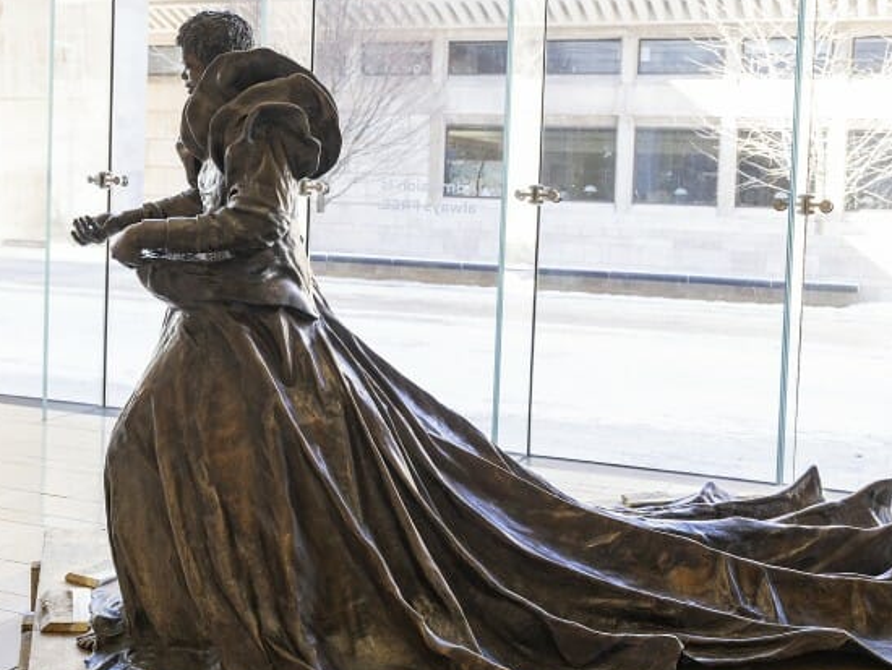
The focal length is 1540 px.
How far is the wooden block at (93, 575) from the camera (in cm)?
440.2
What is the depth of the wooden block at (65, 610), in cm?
408.2
